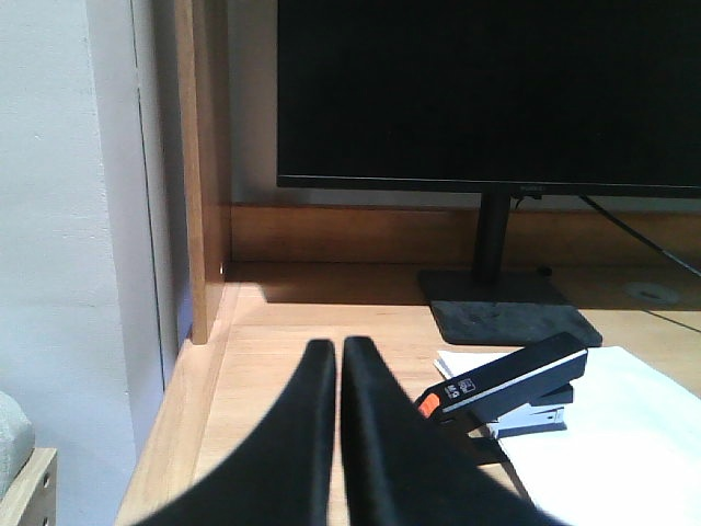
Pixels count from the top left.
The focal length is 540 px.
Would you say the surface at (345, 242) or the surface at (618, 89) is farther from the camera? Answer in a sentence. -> That would be the surface at (345, 242).
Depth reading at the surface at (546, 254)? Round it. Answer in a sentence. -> The surface at (546, 254) sits about 77 centimeters away.
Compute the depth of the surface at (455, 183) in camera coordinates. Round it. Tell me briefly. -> 57 centimeters or so.
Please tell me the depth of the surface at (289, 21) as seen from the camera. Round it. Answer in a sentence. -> That's 51 centimeters.
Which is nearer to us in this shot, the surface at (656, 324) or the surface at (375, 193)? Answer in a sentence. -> The surface at (656, 324) is nearer the lens.
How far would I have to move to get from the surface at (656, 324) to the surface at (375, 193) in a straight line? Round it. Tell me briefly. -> 36 centimeters or so.
